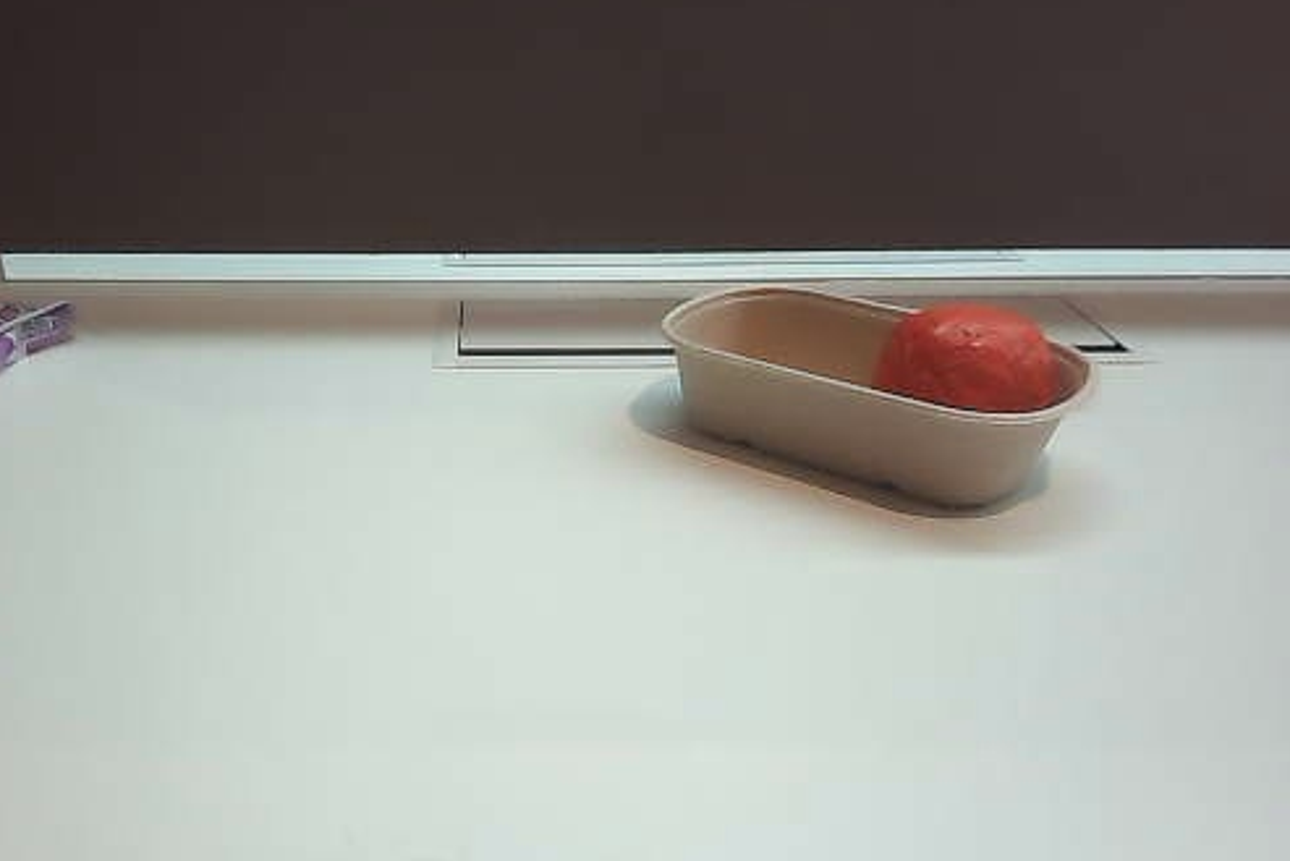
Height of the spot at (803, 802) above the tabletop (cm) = 0.0
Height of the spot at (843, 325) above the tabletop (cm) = 3.5
